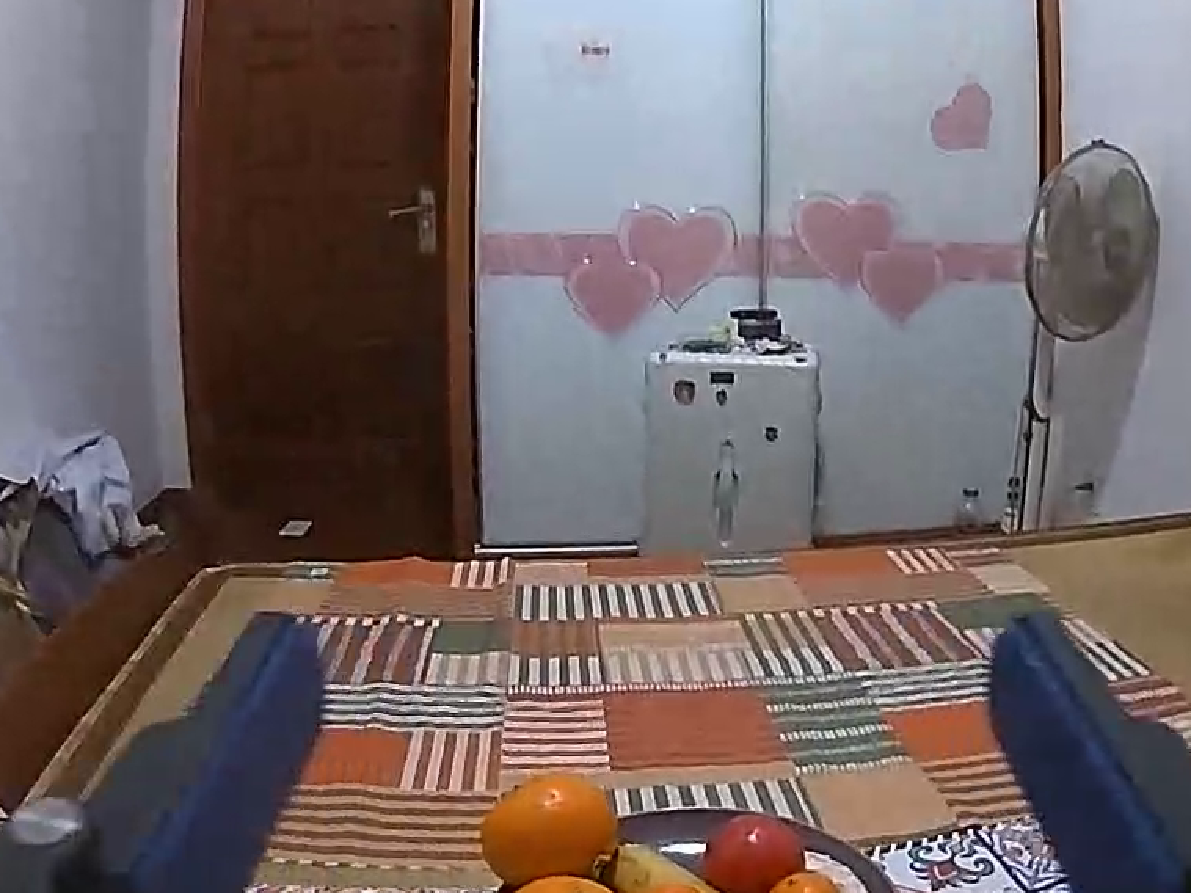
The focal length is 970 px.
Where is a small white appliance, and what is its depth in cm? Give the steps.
Pixel: (732, 437)
Edge pixels: (647, 443), (815, 449)
Apparent size = √((815 − 647)² + (449 − 443)²) = 168 px
True size ≈ 34.4 cm
Depth = focal length × true size / apparent size = 970 × 34.4 / 168 = 198.6 cm
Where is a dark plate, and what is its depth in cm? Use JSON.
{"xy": [866, 884], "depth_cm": 41.7}
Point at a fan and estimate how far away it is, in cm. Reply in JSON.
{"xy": [1086, 233], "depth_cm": 184.3}
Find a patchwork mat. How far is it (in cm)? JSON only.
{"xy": [658, 688], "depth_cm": 107.0}
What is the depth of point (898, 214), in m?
2.33
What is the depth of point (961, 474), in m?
2.42
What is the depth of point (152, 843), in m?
0.08
